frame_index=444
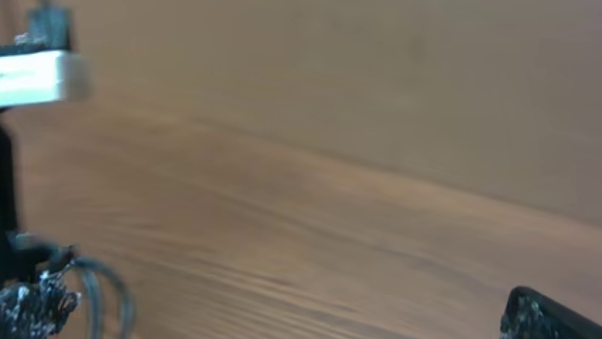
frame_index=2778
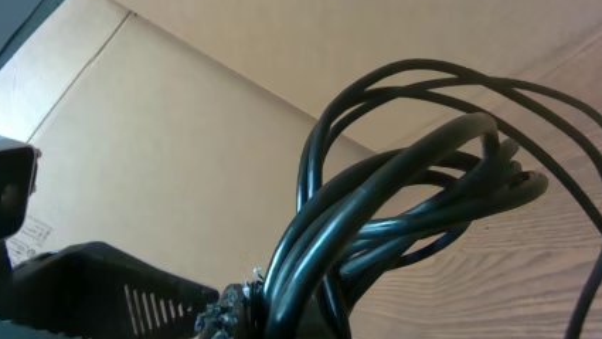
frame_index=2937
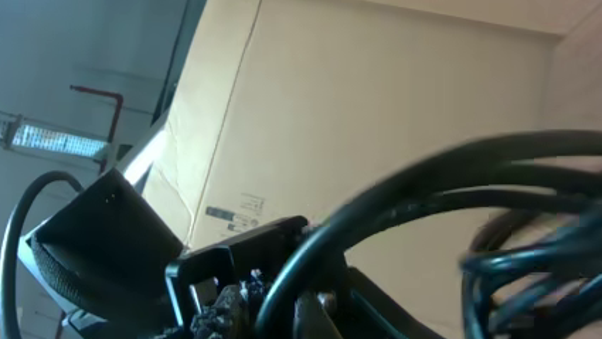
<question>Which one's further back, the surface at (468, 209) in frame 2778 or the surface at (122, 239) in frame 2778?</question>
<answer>surface at (122, 239) in frame 2778</answer>
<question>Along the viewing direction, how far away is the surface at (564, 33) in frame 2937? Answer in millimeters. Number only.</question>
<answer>878</answer>
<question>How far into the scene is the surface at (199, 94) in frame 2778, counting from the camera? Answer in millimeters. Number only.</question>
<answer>1015</answer>
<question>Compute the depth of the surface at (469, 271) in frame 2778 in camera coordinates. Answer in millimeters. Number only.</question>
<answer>493</answer>
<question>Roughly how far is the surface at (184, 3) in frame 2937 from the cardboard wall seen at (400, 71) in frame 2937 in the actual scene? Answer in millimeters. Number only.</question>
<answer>2780</answer>
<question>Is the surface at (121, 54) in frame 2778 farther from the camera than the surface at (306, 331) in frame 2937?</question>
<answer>yes</answer>
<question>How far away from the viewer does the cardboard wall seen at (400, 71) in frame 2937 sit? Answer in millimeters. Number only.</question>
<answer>994</answer>
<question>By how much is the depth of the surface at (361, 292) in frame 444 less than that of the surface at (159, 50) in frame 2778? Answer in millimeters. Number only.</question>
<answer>543</answer>
